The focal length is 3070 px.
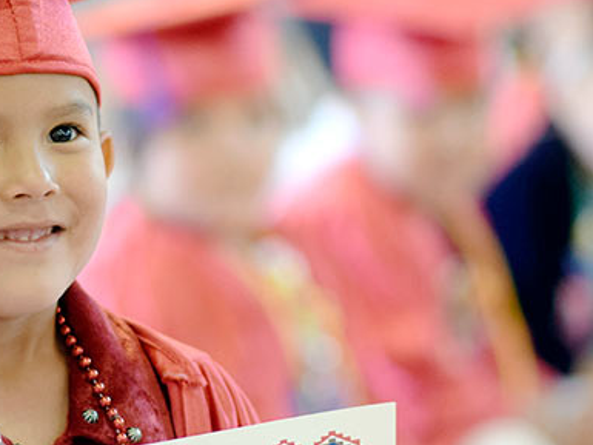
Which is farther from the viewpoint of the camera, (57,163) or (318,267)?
(318,267)

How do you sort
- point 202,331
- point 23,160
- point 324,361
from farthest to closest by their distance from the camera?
point 324,361, point 202,331, point 23,160

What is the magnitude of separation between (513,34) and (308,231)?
1484 mm

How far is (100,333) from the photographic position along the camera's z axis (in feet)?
8.32

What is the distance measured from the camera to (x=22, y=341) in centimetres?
249

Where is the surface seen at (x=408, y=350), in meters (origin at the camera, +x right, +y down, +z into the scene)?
(0.21, 0.24, 5.80)

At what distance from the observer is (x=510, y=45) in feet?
23.8

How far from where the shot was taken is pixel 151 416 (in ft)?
8.17

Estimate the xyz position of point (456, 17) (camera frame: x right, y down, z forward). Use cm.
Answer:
(30, -38, 571)

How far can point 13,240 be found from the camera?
234 centimetres

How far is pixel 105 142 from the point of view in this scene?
2.57m

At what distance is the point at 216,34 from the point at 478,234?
1.61 meters

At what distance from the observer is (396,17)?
570cm

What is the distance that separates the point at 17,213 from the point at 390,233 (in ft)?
11.7

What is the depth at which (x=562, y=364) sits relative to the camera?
6635mm

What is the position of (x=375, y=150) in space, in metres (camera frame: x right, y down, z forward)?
(0.15, -0.14, 5.92)

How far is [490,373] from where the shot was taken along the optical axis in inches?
247

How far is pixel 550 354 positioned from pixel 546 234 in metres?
0.26

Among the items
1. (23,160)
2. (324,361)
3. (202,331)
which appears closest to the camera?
(23,160)

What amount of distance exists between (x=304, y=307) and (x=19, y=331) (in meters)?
3.16

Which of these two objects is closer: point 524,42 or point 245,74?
point 245,74

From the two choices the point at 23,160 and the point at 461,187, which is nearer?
the point at 23,160

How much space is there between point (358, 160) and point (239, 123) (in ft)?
3.64
